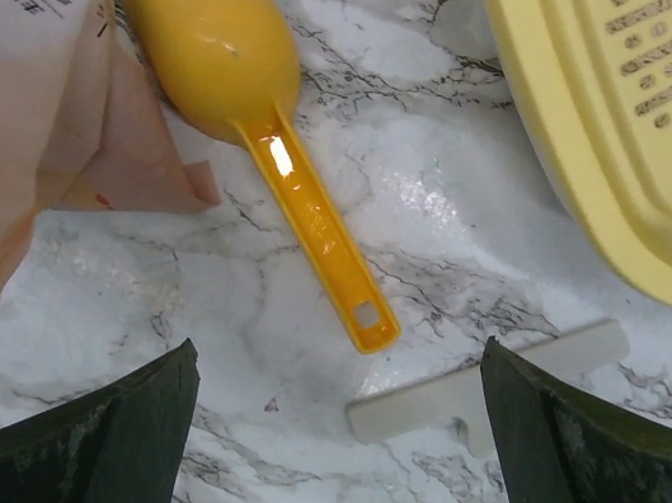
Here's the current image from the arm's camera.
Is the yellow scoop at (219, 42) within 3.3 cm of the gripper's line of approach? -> No.
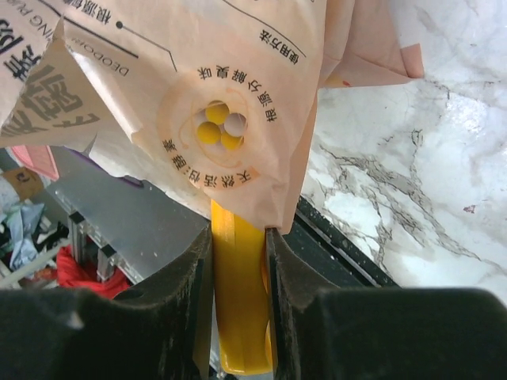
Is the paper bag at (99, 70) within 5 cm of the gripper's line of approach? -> No.
